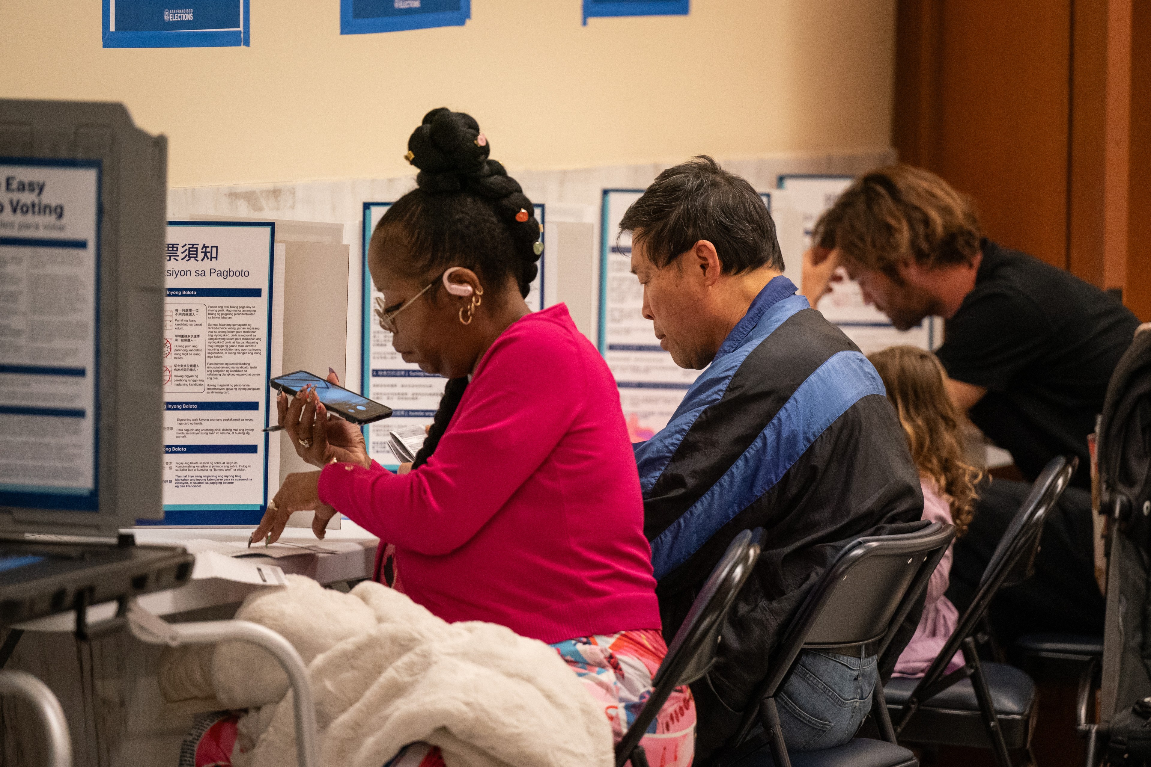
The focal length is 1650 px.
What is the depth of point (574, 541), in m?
1.989
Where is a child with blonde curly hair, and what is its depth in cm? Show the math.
Pixel: (935, 480)
Opposite edges: (921, 348), (949, 670)
Size in pixels = √((949 − 921)² + (670 − 348)²) = 323 px
Real size ≈ 56.5 cm
Distance from the camera = focal length × real size / size in pixels = 1650 × 56.5 / 323 = 288.6 cm
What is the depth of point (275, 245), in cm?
242.5
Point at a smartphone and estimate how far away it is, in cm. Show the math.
Pixel: (333, 397)
Opposite edges: (273, 378), (387, 416)
Size in pixels = √((387 − 273)² + (416 − 378)²) = 120 px
Real size ≈ 16.2 cm
Distance from the camera = focal length × real size / size in pixels = 1650 × 16.2 / 120 = 222.8 cm
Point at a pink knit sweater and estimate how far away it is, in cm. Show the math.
Pixel: (520, 496)
Opposite edges: (509, 627), (539, 312)
Size in pixels = √((539 − 509)² + (627 − 312)²) = 316 px
Real size ≈ 38.4 cm
Distance from the camera = focal length × real size / size in pixels = 1650 × 38.4 / 316 = 200.5 cm
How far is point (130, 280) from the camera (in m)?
1.764
